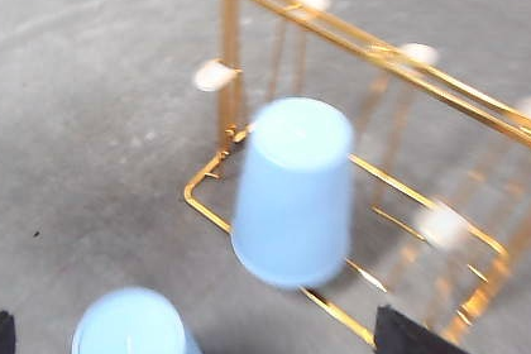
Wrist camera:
Can I get the width of the mid cup located at (292, 195) (centimetres)?
7.2 centimetres
How much distance lies between the rack located at (387, 67) and the mid cup located at (292, 195), point to point (centimetres)?
8.8 centimetres
What is the depth value of the mid cup located at (292, 195) (centimetres)?
32.4 centimetres
